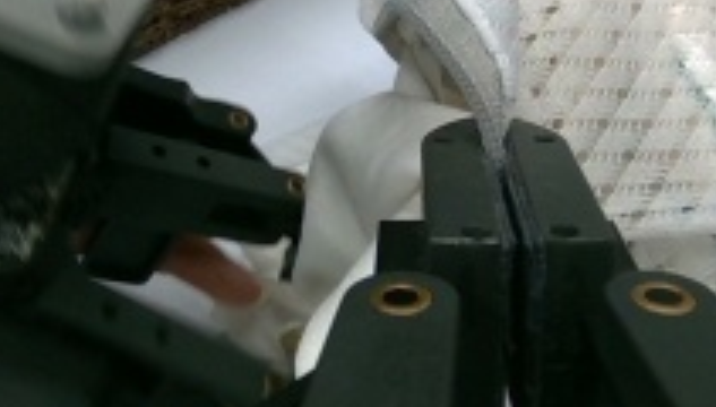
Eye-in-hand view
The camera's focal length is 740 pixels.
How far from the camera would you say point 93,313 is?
I'd say 4.5 inches.

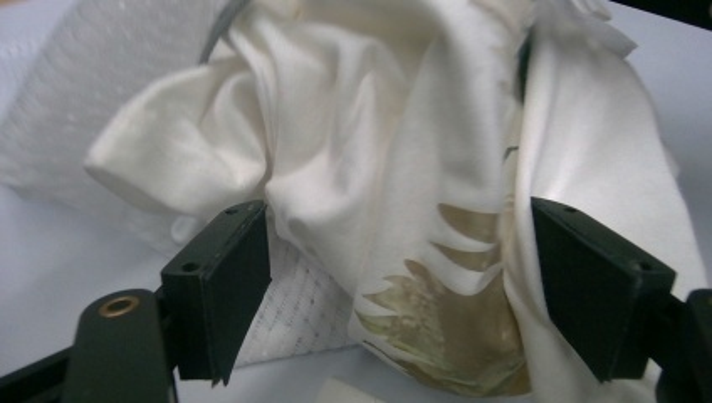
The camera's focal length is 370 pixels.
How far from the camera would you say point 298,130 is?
I'd say 4.0 inches.

